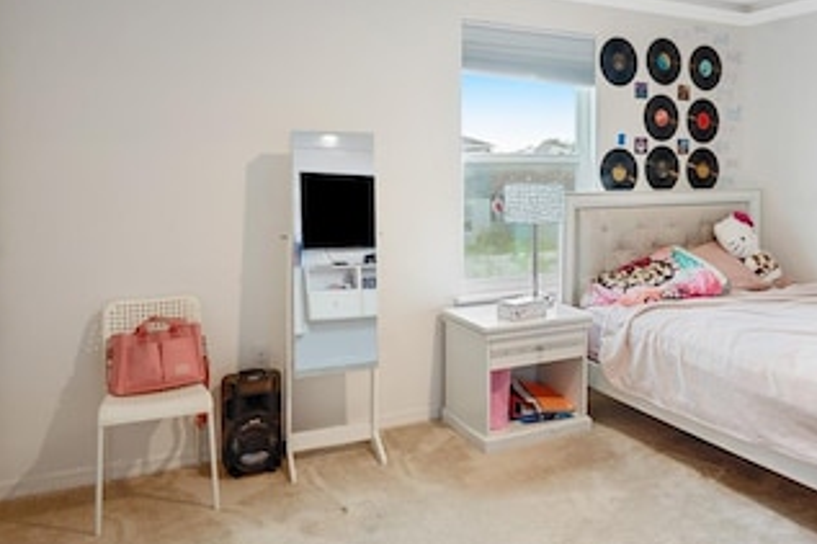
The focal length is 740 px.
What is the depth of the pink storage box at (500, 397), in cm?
367.8
